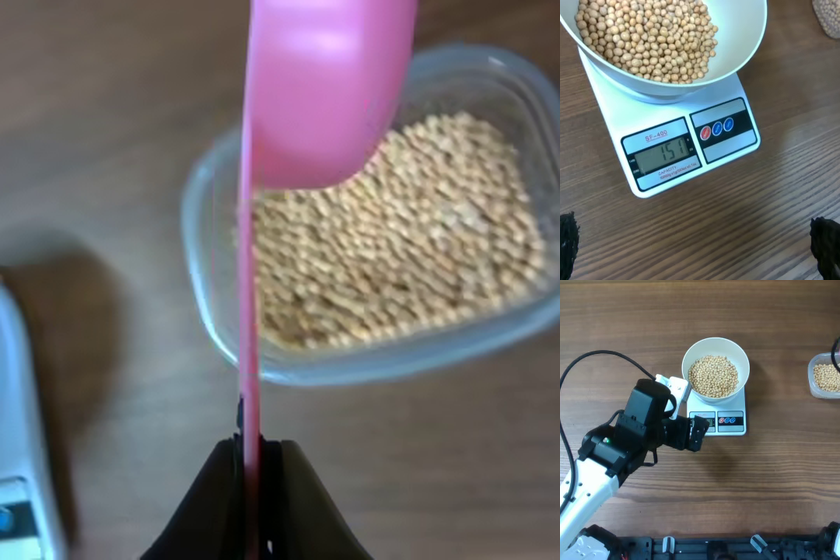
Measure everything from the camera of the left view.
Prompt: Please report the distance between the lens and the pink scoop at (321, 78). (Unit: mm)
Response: about 109 millimetres

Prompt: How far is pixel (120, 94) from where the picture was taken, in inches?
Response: about 13.2 inches

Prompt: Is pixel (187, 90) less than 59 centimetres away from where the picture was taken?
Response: yes

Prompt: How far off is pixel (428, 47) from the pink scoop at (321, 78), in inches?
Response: about 7.8 inches

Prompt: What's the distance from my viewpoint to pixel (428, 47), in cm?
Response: about 27.4 centimetres

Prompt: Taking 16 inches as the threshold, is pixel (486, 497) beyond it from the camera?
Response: no

